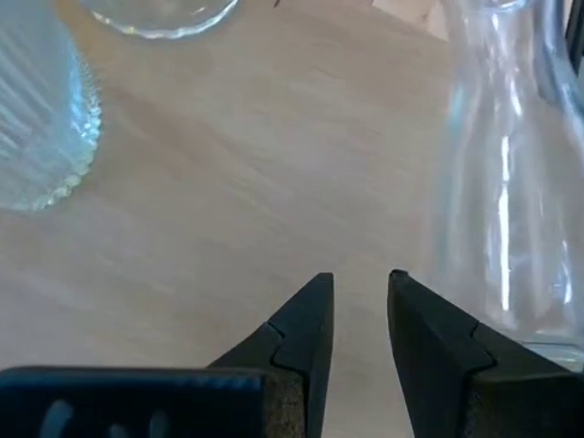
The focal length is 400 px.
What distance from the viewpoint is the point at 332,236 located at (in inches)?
5.33

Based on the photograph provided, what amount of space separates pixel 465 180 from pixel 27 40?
0.155m

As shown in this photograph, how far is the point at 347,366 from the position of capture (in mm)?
128

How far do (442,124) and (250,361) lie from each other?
125mm

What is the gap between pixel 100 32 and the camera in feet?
0.455

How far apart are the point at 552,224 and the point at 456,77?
2.73 inches

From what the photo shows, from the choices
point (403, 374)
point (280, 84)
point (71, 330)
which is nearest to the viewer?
point (403, 374)

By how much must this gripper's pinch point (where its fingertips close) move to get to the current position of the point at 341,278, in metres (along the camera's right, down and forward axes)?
(-0.004, 0.000, 0.025)

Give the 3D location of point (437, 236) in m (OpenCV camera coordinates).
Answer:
(0.053, 0.006, 0.140)

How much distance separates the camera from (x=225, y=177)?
13.5cm

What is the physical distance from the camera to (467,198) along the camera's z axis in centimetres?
14.3

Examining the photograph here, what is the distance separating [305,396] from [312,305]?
0.031 meters

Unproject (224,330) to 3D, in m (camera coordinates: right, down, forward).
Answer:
(-0.021, 0.035, 0.125)

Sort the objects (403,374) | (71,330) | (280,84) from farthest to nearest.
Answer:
(280,84) > (71,330) > (403,374)

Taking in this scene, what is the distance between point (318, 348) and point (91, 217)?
0.093 meters

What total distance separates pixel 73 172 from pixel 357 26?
0.113 metres

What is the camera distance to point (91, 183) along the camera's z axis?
0.422ft

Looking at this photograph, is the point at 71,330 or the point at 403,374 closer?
the point at 403,374

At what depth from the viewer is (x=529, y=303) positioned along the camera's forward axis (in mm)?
134

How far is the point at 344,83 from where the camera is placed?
0.483ft

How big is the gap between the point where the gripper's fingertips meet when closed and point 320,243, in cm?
3.1

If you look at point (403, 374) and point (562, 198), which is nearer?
point (403, 374)

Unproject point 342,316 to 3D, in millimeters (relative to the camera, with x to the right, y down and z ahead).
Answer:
(17, 33, 131)

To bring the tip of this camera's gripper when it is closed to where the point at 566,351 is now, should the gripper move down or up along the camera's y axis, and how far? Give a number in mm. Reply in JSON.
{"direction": "down", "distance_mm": 27}

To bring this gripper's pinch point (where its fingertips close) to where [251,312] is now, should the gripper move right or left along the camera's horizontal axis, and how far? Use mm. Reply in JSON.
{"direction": "left", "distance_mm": 33}

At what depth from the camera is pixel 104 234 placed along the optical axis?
12.6 centimetres
